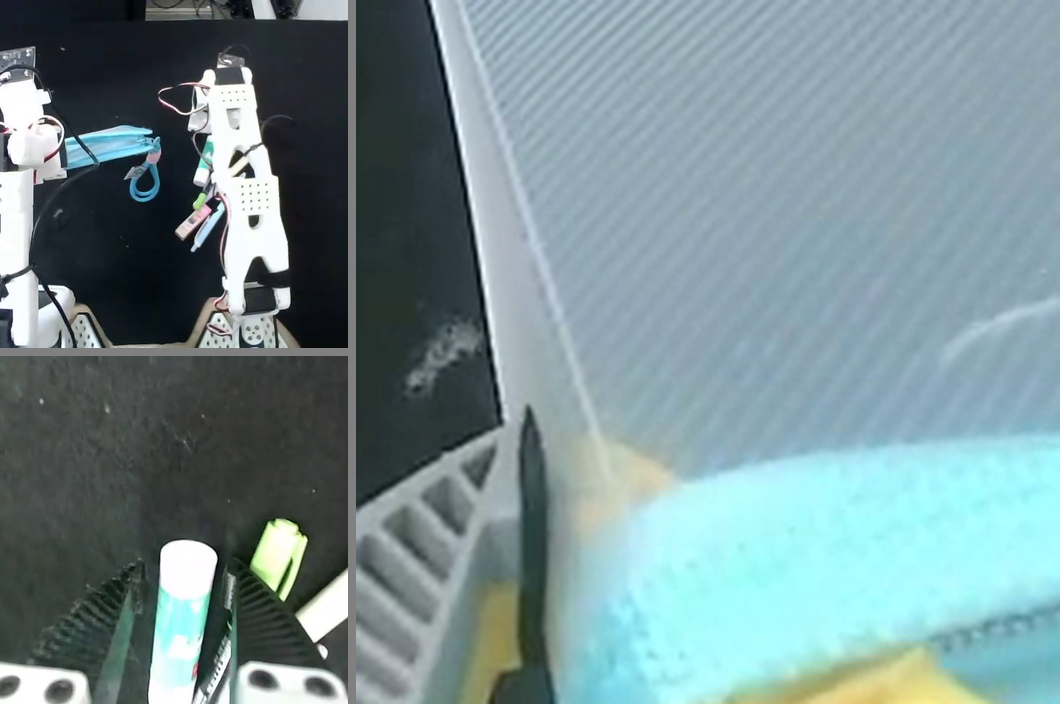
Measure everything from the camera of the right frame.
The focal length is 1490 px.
More than 100 millimetres between the camera and the surface at (393, 248)? Format: JSON
=> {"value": true}
how far away is the surface at (453, 321) from the camera in this shot
In mm, please. Format: JSON
=> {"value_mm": 277}
What's the length of the vector from the surface at (393, 248) to the surface at (390, 176) in mm? Format: JSON
=> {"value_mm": 13}
Work out how far the surface at (377, 399) is from the camera's viewpoint. In mm, please. Format: JSON
=> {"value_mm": 273}
